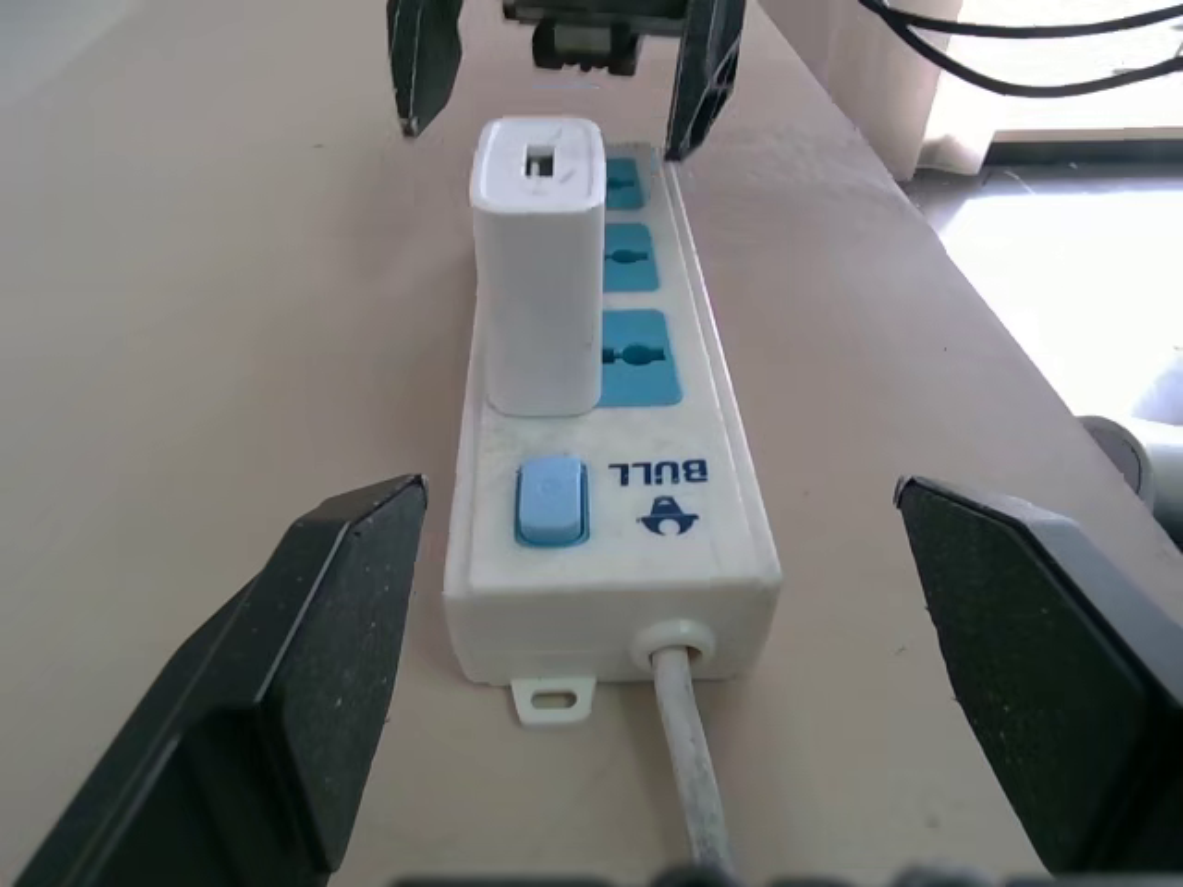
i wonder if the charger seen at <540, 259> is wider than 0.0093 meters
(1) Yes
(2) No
1
